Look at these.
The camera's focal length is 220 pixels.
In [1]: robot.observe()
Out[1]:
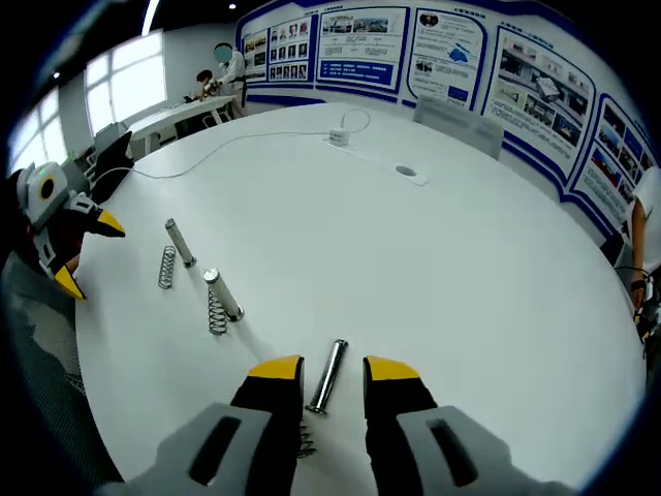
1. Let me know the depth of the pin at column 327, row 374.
138 millimetres
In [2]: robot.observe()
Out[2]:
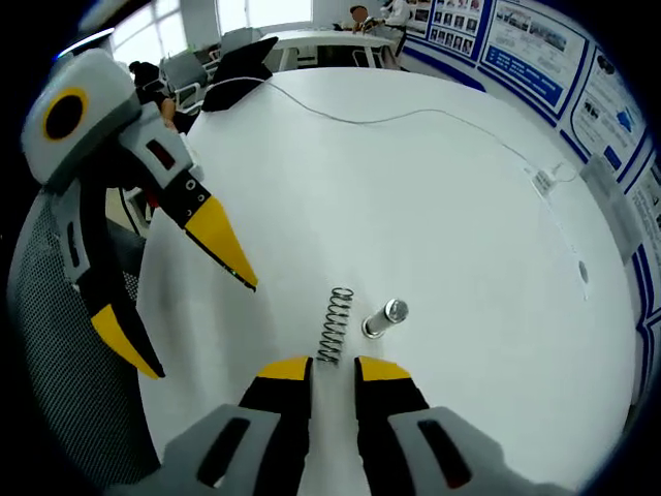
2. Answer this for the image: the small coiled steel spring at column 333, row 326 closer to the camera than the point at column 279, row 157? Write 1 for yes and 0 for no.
1
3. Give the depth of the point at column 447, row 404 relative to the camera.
118 millimetres
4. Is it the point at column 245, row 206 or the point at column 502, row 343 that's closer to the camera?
The point at column 502, row 343
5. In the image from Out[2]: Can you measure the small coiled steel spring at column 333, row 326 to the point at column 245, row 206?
137 millimetres
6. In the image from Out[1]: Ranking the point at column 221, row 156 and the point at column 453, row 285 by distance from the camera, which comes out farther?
The point at column 221, row 156
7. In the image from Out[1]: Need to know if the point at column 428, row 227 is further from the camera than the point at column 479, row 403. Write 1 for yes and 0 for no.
1
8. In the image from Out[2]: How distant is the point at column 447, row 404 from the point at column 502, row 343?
74 millimetres
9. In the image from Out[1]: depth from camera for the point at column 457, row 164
470 millimetres
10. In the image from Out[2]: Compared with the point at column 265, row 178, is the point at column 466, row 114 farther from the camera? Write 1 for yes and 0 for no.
1
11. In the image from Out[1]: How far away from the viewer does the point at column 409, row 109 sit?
1713 millimetres
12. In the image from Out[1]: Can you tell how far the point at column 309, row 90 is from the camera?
2333 millimetres
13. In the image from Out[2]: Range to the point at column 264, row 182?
209 millimetres
